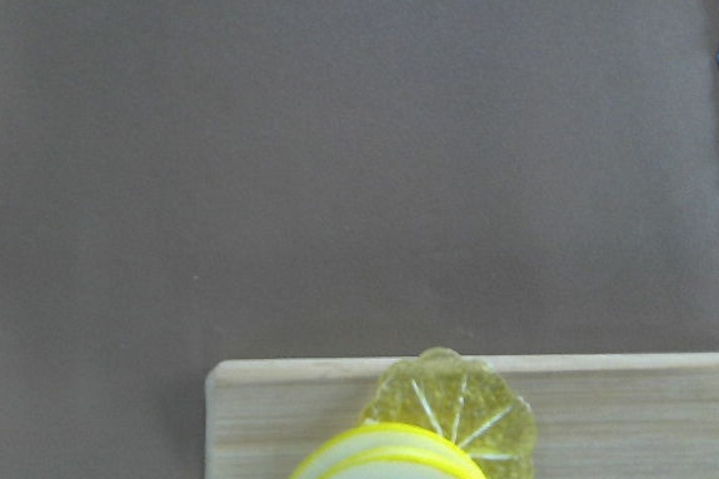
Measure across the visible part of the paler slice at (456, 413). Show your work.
Real span ≈ 4.6 cm
Endpoints: (384, 372), (533, 457)
Span in the image = √((533 - 384)² + (457 - 372)²) = 172 px
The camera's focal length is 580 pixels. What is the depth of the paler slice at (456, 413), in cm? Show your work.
Depth = focal length × real span / span in the image = 580 × 4.6 / 172 = 15.5 cm
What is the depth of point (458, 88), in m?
0.184
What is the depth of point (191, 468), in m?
0.171
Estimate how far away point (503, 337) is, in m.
0.177
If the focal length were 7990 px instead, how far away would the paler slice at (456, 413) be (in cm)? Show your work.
Depth = focal length × real span / span in the image = 7990 × 4.6 / 172 = 213.7 cm
